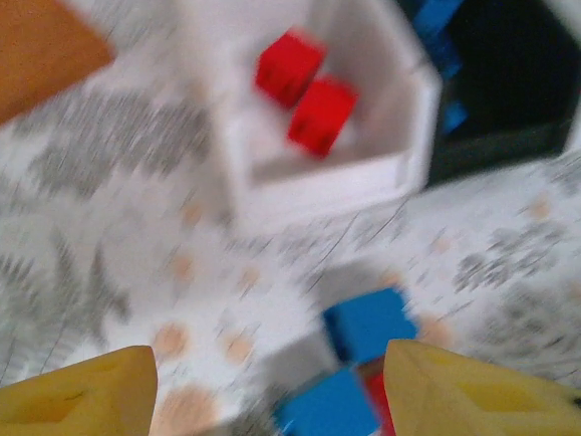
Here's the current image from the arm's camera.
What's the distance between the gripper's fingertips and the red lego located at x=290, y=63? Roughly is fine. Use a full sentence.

The straight-line distance between the gripper tips and the red lego located at x=290, y=63 is 0.22 m.

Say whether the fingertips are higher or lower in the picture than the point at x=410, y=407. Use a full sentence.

The fingertips are higher in the picture.

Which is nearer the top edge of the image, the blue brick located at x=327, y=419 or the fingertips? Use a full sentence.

The fingertips are nearer the top of the image than the blue brick located at x=327, y=419.

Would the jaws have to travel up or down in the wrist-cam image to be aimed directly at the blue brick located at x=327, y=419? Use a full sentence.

To aim directly at the blue brick located at x=327, y=419, the end effector must shift, in its own camera frame, down.

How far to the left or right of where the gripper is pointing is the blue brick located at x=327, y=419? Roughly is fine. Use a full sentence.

The lateral offset of the blue brick located at x=327, y=419 from the gripper fingertips is 0.03 m right.

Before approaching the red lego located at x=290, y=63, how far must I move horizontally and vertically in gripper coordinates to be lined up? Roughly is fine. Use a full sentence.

Aligning the claw with the red lego located at x=290, y=63 in the gripper's frame takes 0.02 m right and 0.05 m up.

